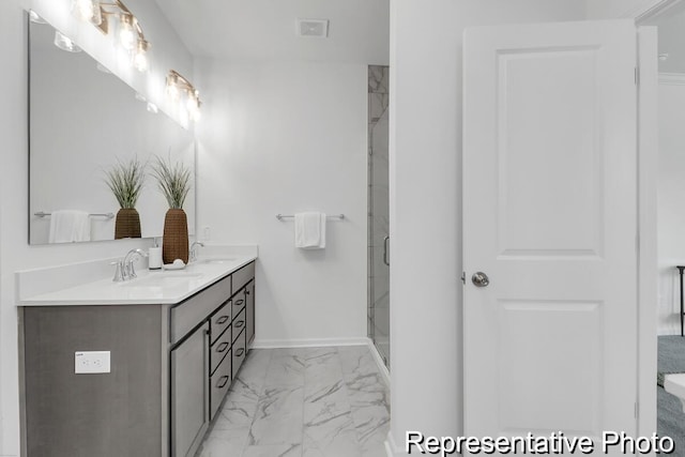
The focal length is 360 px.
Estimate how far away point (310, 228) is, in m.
3.143
